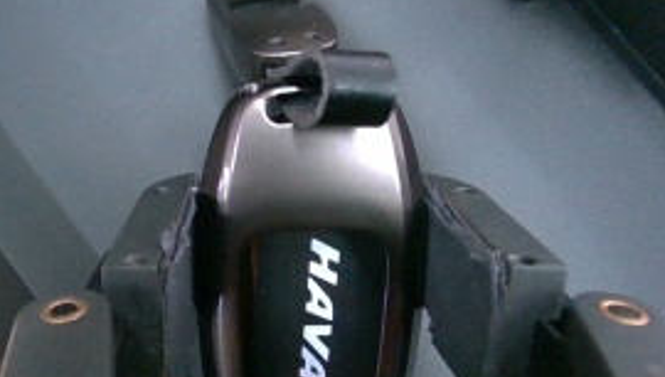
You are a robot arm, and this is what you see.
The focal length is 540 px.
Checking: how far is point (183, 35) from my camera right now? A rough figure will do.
5 inches
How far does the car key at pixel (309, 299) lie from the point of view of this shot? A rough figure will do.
3 inches
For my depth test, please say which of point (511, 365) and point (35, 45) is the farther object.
point (35, 45)
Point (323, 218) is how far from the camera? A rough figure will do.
3 inches
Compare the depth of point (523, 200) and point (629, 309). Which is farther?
point (523, 200)
